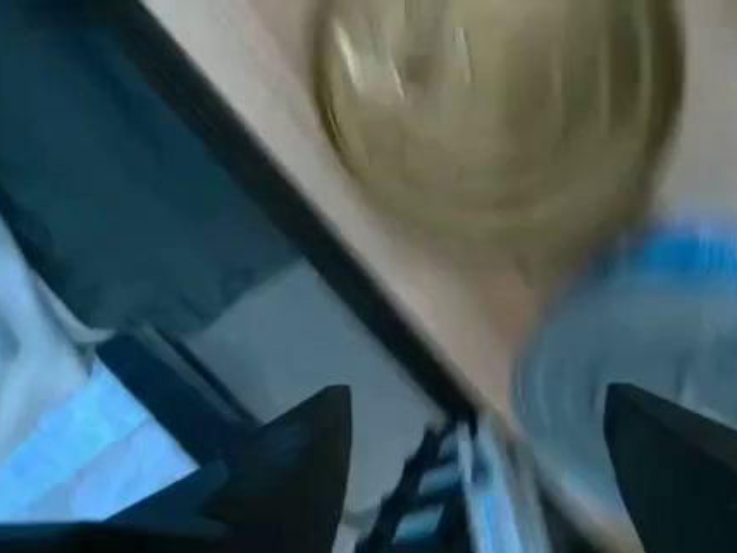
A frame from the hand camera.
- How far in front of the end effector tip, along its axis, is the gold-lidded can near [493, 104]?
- The gold-lidded can near [493, 104] is 4.2 cm ahead.
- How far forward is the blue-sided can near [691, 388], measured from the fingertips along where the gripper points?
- Approximately 3.9 cm.
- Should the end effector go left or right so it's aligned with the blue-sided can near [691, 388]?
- I'd say right.
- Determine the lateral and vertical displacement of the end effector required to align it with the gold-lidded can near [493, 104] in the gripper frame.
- Move the gripper 0.3 cm to the right and 5.5 cm up.
